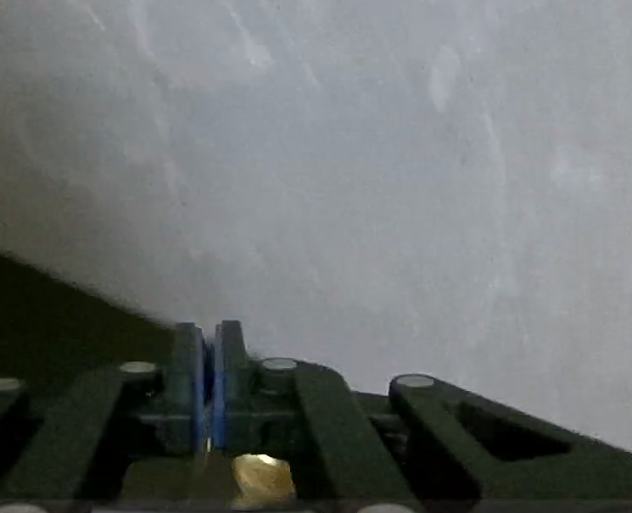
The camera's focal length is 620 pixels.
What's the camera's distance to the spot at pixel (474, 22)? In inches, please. About 6.0 in.
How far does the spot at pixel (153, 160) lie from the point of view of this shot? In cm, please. About 24.4 cm.
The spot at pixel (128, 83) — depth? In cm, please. About 22.5 cm.
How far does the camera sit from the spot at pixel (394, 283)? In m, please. About 0.220 m.
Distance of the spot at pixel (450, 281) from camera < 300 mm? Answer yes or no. Yes.
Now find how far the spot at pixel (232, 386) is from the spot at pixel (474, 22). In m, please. About 0.111 m.
